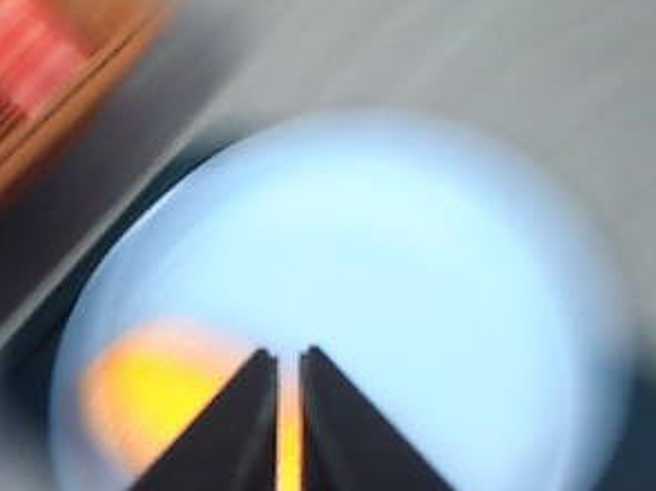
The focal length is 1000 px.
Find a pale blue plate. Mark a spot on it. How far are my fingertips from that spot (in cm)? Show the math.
Where the fingertips would meet: pixel (291, 376), depth ≈ 12.3 cm
Pale blue plate: pixel (445, 273), depth ≈ 42.9 cm
Ahead = object depth - fingertip depth = 42.9 - 12.3 = 30.6 cm
Right of the fingertips ≈ 6.8 cm
Down from the fingertips ≈ 2.9 cm
Total distance = sqrt(ahead^2 + right^2 + down^2) = sqrt(30.6^2 + 6.8^2 + 2.9^2) = 31.5 cm
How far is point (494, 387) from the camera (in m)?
0.396
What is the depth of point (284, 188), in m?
0.457
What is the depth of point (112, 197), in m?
0.466
